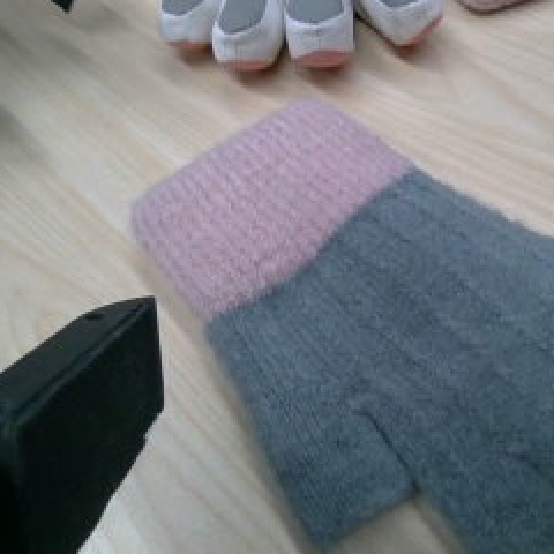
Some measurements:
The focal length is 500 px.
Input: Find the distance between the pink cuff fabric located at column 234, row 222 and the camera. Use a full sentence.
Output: In this image, the depth of the pink cuff fabric located at column 234, row 222 is roughly 6.4 in.
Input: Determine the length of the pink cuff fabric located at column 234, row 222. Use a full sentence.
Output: The physical length of the pink cuff fabric located at column 234, row 222 comes to roughly 3.5 in.
